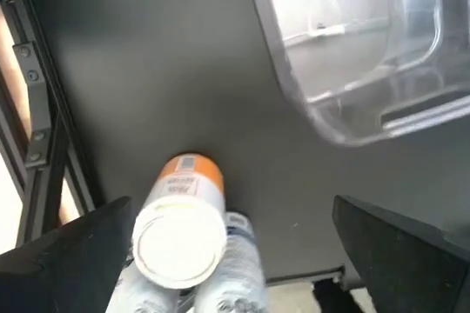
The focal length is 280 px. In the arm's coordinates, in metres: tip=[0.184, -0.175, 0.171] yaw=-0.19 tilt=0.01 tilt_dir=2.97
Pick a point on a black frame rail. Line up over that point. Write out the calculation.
Black frame rail: pixel (45, 159)
Going straight down, the gripper lands at: (221, 115)
Offset right in the image ≈ -0.147 m
Offset up in the image ≈ -0.024 m
Image right, in the arm's axes = (cos(yaw), sin(yaw)) = (cos(-0.19), sin(-0.19)) = (0.982, -0.189)
Image up, in the arm's axes = (-sin(yaw), cos(yaw)) = (0.189, 0.982)
Move = offset right × image right + offset up × image up = -0.147 × (0.982, -0.189) + (-0.024) × (0.189, 0.982) = (-0.149, 0.004) m
New position = tip + move = (0.184, -0.175) + (-0.149, 0.004) = (0.035, -0.171) m
Length of the move = √((-0.149)² + 0.004²) = 0.149 m
Lined up already (within 0.02 m)? 0.149 ≥ 0.02, so no
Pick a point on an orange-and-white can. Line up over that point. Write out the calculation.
Orange-and-white can: pixel (179, 237)
Going straight down, the gripper lands at: (221, 115)
Offset right in the image ≈ -0.030 m
Offset up in the image ≈ -0.059 m
Image right, in the arm's axes = (cos(yaw), sin(yaw)) = (cos(-0.19), sin(-0.19)) = (0.982, -0.189)
Image up, in the arm's axes = (-sin(yaw), cos(yaw)) = (0.189, 0.982)
Move = offset right × image right + offset up × image up = -0.030 × (0.982, -0.189) + (-0.059) × (0.189, 0.982) = (-0.041, -0.052) m
New position = tip + move = (0.184, -0.175) + (-0.041, -0.052) = (0.143, -0.227) m
Length of the move = √((-0.041)² + (-0.052)²) = 0.066 m
Lined up already (within 0.02 m)? 0.066 ≥ 0.02, so no
